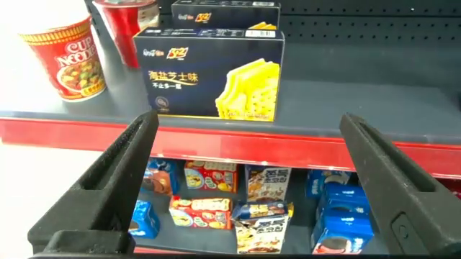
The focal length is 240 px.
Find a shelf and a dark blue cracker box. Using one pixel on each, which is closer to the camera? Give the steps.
Shelf: pixel (382, 86), depth: about 38.2 cm
Dark blue cracker box: pixel (212, 75), depth: about 29.1 cm
Compare the depths: 29.1 < 38.2
Answer: dark blue cracker box
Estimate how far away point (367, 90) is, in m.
0.376
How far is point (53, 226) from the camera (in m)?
0.064
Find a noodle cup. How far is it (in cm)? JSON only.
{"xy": [64, 57], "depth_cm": 31.8}
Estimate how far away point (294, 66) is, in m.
0.453
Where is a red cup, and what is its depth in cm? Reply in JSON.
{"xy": [126, 22], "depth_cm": 39.4}
